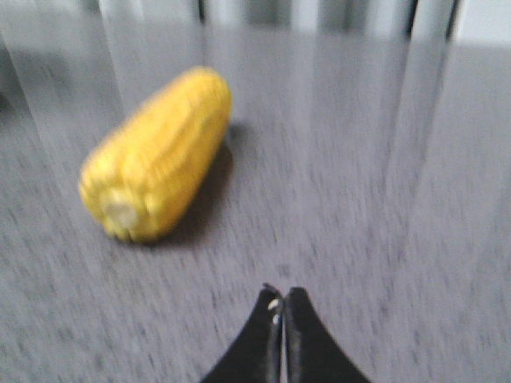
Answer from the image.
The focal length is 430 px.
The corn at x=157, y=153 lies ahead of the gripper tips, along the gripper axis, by 11 centimeters.
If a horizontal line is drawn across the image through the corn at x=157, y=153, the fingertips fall below it.
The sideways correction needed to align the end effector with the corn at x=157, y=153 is 6 centimeters to the left.
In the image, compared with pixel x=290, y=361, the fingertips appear higher.
